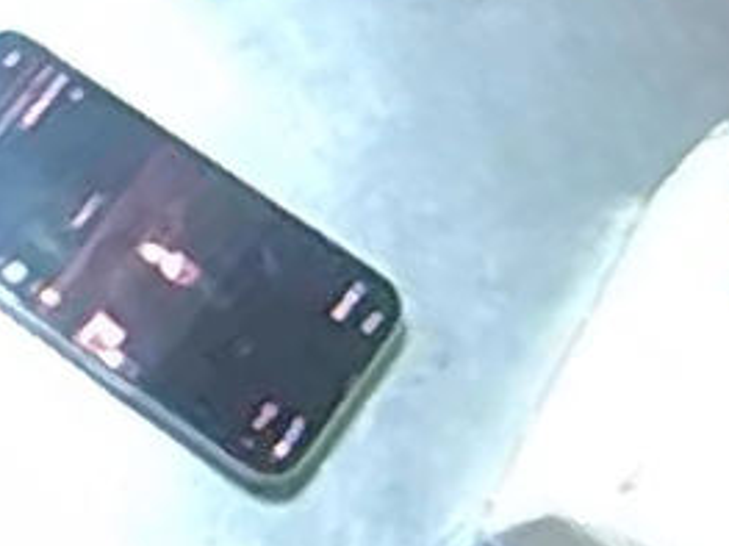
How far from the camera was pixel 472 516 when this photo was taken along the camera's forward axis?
21.59 inches

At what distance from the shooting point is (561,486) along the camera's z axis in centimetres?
49.9

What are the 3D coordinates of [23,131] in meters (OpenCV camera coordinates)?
(-0.096, -0.040, 0.547)

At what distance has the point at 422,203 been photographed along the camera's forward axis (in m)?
0.574

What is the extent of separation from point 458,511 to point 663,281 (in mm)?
87

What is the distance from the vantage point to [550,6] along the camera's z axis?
0.602 m

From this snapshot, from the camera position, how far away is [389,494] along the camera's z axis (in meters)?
0.547

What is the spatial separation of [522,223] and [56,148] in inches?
5.35

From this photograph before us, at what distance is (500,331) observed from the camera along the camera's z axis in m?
0.569

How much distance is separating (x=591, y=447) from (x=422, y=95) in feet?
0.448

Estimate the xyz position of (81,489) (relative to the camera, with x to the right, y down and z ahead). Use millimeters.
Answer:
(-78, 61, 542)

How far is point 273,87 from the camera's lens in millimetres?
583

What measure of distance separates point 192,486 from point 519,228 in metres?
0.121

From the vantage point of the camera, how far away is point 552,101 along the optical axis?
592 mm

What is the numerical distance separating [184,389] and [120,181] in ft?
0.204

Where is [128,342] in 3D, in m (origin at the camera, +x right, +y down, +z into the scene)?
(-0.064, 0.019, 0.531)

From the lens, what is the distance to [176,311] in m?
0.537
